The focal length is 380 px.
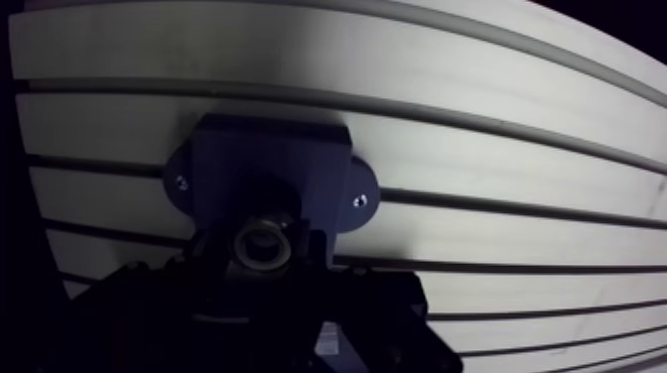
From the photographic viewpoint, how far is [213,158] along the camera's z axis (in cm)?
17.3

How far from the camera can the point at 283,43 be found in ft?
0.561

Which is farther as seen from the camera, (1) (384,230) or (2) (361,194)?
(1) (384,230)

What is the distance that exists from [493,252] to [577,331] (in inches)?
6.89

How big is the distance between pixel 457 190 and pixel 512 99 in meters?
0.063

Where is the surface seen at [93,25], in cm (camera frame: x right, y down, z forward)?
(-12.4, -9.0, 15.7)

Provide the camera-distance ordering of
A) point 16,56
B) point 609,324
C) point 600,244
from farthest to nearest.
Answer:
point 609,324 > point 600,244 > point 16,56

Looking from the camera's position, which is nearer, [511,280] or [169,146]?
[169,146]

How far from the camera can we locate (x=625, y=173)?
0.701 feet

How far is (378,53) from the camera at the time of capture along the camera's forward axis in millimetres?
176

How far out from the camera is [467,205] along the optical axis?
226 millimetres

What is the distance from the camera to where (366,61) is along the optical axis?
6.98 inches

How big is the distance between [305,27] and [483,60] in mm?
93

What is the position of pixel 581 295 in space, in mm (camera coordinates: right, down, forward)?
(222, 87, 274)

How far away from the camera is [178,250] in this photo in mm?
231

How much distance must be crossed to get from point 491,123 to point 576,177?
0.254 feet

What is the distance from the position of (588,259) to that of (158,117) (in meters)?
0.321

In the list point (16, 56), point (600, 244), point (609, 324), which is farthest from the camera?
point (609, 324)

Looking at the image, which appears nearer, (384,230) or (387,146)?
(387,146)

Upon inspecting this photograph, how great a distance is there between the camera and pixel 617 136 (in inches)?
7.86

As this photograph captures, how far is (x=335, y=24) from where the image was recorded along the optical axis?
0.551ft

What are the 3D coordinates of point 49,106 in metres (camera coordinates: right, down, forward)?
(-0.167, -0.054, 0.176)

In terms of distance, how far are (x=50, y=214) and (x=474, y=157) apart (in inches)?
11.01
